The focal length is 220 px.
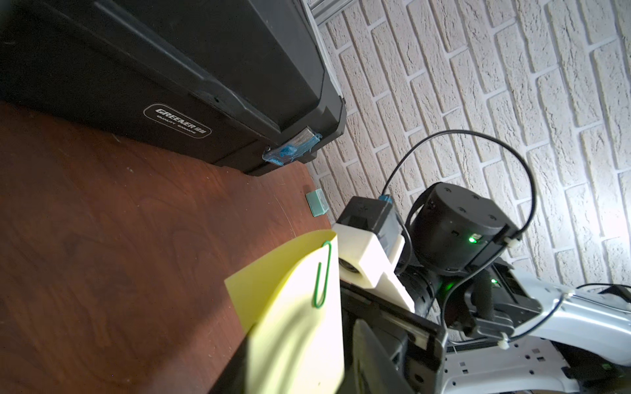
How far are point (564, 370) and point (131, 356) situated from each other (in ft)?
1.762

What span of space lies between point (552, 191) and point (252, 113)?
0.723 m

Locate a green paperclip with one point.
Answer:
[321,276]

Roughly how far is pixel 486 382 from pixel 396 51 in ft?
2.186

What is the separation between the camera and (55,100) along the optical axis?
0.149 metres

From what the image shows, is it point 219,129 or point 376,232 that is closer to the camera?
point 376,232

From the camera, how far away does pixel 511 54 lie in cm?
50.1

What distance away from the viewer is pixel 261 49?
161 millimetres

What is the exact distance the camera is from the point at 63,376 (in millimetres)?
128

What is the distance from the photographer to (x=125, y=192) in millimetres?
190

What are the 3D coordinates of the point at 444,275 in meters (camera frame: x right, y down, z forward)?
(0.133, 0.068, 0.221)

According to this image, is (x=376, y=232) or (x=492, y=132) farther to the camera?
(x=492, y=132)

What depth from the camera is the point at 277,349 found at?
0.245 feet

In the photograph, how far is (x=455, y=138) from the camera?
1.866 ft

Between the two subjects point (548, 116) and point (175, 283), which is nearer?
point (175, 283)

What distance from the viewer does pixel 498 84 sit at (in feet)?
1.705

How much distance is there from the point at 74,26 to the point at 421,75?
2.096 feet

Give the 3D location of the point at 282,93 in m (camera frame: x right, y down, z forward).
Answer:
(-0.026, -0.096, 0.207)
